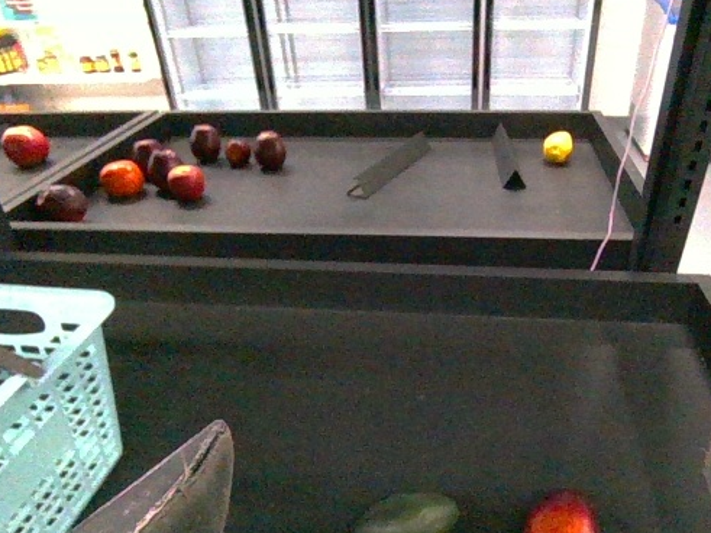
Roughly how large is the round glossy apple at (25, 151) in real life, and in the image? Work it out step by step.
Actual size ≈ 9.8 cm
Edges: (25, 126), (25, 167)
Size in pixels = 167 − 126 = 41 px
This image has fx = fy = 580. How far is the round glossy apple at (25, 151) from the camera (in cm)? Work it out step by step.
Depth = focal length × actual size / size in pixels = 580 × 9.8 / 41 = 138.6 cm
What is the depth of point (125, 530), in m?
0.071
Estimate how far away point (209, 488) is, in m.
0.088
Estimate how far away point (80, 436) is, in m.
0.543
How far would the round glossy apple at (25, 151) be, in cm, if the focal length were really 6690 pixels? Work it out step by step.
Depth = focal length × actual size / size in pixels = 6690 × 9.8 / 41 = 1599.1 cm
